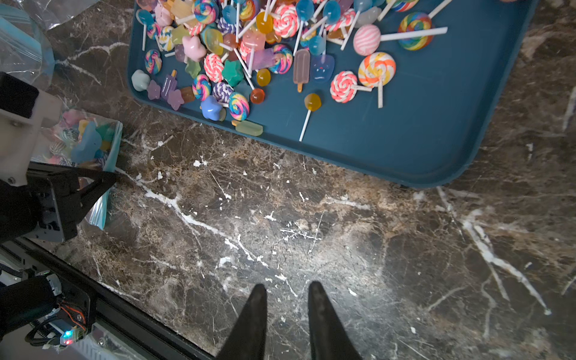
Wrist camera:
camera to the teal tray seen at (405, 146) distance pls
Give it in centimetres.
~17.0 centimeters
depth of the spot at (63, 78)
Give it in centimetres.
~32.3 centimeters
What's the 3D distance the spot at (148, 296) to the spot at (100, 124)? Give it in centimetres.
~23.9 centimeters
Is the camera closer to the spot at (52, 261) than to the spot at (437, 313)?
nope
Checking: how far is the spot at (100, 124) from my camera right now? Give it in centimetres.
~28.7 centimeters
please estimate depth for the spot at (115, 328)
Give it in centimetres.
~31.4 centimeters
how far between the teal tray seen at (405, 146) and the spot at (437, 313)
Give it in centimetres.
~13.7 centimeters
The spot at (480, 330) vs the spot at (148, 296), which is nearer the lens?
the spot at (480, 330)
